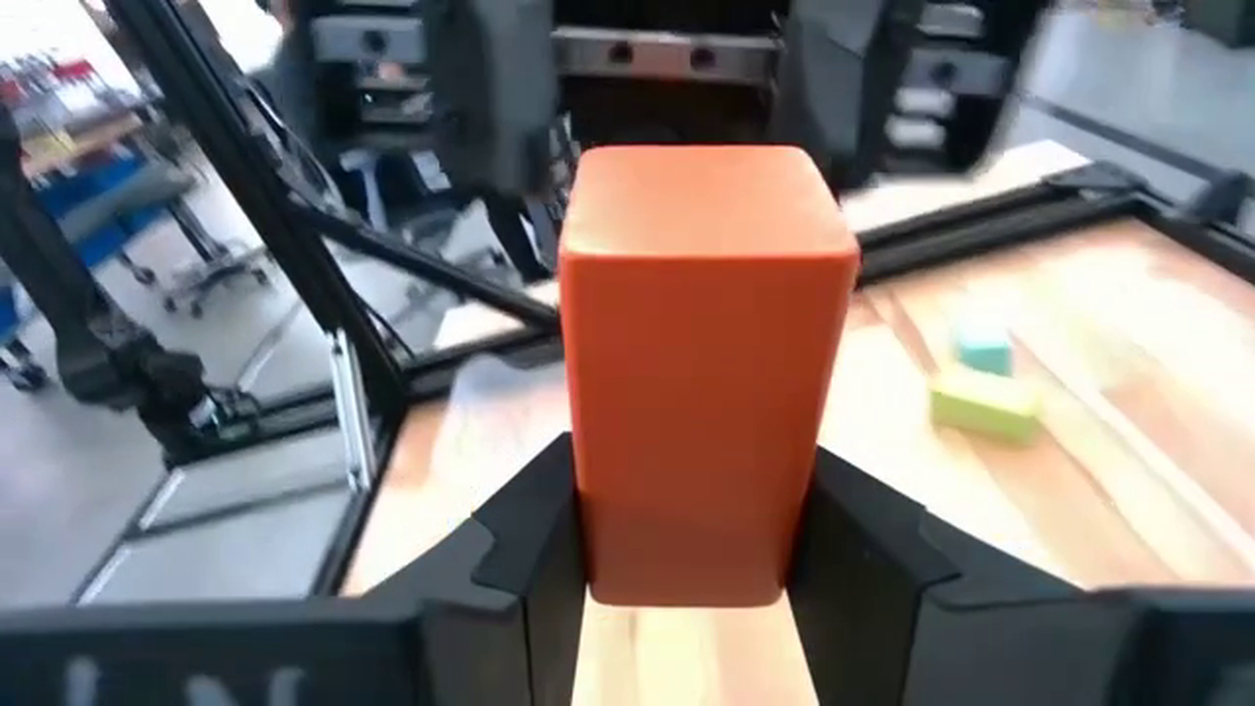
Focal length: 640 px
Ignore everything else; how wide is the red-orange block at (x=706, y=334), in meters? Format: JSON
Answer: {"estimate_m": 0.031}
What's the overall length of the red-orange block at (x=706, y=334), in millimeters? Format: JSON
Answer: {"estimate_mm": 69}
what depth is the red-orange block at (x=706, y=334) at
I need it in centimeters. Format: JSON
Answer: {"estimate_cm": 7.1}
